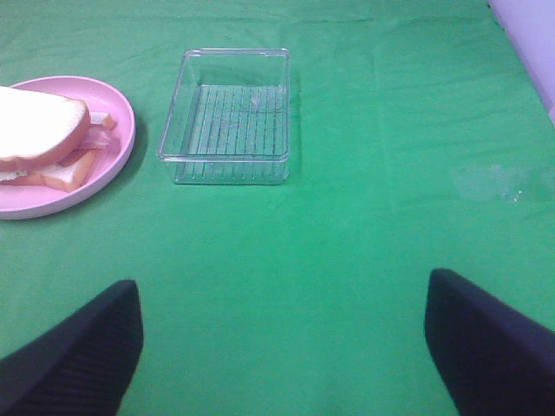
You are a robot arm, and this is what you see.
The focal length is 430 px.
lens-to-plate distance	52 centimeters
real distance the spot at pixel <264, 307> to the spot at pixel <90, 307>	29 centimeters
